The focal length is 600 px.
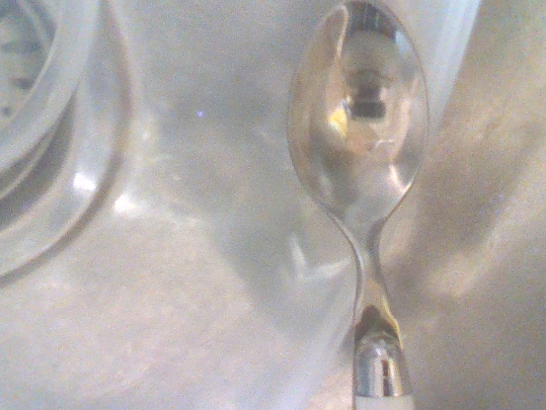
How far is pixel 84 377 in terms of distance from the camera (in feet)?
0.668

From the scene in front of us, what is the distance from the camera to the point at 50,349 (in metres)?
0.201

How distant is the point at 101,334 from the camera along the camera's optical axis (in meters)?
0.205

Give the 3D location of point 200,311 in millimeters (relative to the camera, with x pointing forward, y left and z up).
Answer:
(211, 26, -38)

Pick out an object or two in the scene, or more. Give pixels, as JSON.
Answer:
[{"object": "spoon", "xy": [361, 126]}]

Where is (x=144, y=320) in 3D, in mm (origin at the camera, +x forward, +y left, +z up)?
(208, 45, -40)

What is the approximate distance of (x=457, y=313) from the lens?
0.216 metres

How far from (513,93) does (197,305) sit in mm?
131

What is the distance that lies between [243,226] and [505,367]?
0.107 meters

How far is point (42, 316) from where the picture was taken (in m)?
0.200

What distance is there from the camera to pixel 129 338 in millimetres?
207

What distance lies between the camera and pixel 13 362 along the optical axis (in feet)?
0.647

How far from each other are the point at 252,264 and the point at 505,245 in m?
0.092

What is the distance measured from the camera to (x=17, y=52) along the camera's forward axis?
0.185 meters
